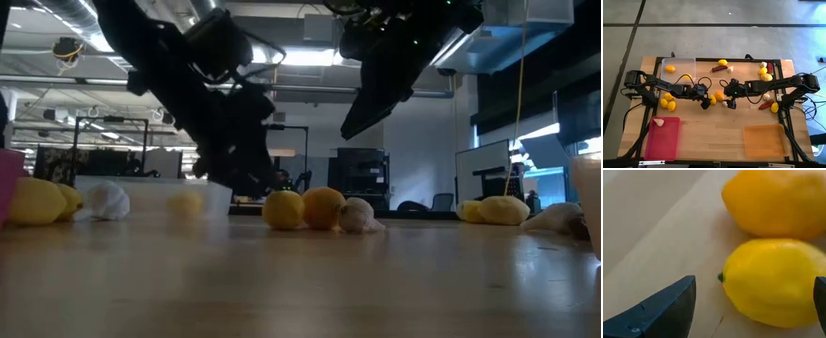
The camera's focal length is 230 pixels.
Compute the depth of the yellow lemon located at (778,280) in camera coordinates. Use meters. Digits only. 0.114
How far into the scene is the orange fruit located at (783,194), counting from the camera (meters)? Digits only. 0.125
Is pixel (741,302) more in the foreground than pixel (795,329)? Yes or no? Yes.
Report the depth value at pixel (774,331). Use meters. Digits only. 0.148
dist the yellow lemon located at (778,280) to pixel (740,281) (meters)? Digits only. 0.019
